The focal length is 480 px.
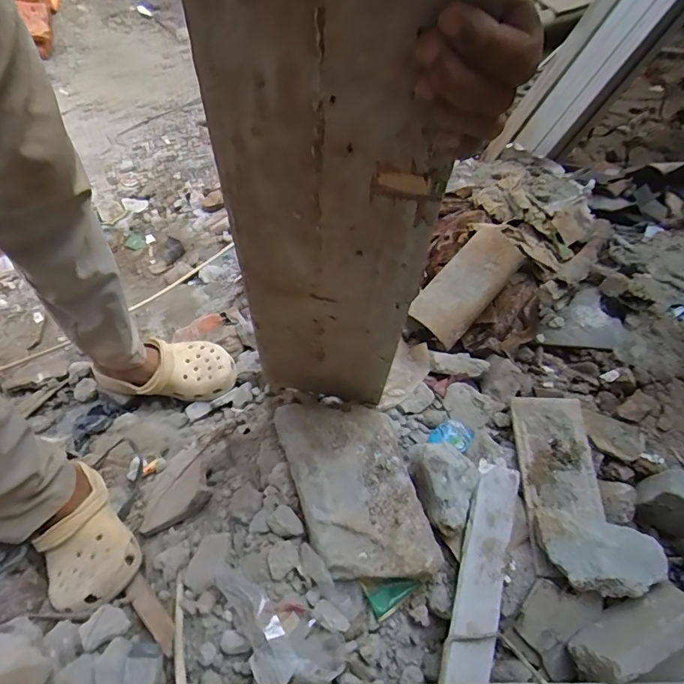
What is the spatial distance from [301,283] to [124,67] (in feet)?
5.959

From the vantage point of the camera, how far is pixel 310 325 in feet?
1.800

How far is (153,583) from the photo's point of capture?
24.10 inches

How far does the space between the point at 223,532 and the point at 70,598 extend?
19.1 cm

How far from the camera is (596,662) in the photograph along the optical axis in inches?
21.41

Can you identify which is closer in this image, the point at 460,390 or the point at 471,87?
the point at 471,87

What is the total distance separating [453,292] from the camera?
77.9 cm

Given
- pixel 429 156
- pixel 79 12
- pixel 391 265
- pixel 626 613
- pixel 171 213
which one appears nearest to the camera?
pixel 429 156

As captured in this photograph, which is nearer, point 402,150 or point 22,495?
point 402,150

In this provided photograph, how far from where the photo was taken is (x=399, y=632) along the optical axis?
579 millimetres

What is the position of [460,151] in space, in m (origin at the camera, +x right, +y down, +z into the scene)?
(0.076, -0.123, 0.312)

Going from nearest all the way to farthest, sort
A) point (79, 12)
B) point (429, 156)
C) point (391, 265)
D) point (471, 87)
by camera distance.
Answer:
point (471, 87) → point (429, 156) → point (391, 265) → point (79, 12)

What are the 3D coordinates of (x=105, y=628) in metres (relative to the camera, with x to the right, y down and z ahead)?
(-0.258, 0.313, 0.528)

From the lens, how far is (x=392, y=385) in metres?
0.754

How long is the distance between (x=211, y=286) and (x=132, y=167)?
2.051 ft

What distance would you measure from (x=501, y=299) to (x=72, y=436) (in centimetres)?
79.3

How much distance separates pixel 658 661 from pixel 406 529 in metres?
0.293

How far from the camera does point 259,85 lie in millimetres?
299

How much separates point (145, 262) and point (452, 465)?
1.007 metres

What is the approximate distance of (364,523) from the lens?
0.574 m

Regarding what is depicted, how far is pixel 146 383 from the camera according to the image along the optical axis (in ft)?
2.839

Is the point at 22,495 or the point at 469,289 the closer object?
the point at 22,495

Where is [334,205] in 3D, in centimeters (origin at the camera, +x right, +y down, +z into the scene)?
(-0.6, -10.6, 37.6)
